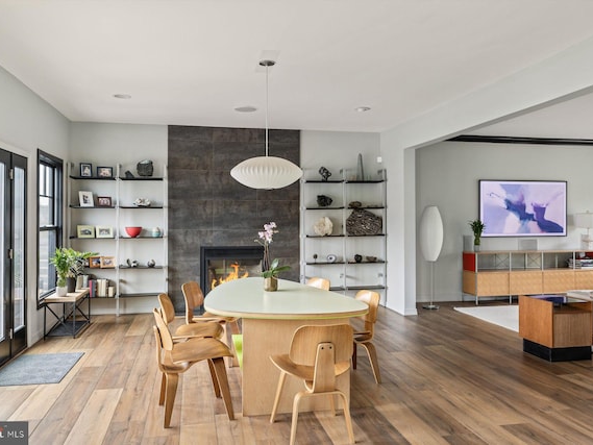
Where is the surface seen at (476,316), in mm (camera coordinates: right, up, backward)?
(2554, -1329, -6974)

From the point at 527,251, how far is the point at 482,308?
1.43 metres

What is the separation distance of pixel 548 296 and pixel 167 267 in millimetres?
4930

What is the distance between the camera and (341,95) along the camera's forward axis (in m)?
5.54

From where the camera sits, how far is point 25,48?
3.96 meters

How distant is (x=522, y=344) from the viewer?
5.38 m

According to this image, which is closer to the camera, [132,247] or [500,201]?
[132,247]

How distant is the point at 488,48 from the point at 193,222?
4.70 metres

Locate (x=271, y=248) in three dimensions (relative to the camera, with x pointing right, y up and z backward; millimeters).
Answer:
(-384, -399, -7503)

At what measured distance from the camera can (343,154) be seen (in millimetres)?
7796

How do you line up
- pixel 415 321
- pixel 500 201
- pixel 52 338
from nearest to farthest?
1. pixel 52 338
2. pixel 415 321
3. pixel 500 201

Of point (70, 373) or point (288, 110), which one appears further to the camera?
point (288, 110)

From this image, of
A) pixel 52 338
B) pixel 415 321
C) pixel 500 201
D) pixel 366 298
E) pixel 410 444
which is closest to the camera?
pixel 410 444

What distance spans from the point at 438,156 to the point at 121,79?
5264mm

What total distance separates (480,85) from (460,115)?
1.75 ft

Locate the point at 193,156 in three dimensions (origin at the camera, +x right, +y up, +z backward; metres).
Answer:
(-1.53, 0.97, -7.24)

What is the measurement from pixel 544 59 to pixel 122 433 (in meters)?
4.37

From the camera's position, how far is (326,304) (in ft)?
11.7

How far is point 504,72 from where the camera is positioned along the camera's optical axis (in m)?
4.59

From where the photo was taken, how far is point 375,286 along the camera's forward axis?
25.6 ft

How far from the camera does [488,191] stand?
8343 millimetres

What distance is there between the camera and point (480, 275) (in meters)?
7.80

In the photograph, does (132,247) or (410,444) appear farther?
(132,247)
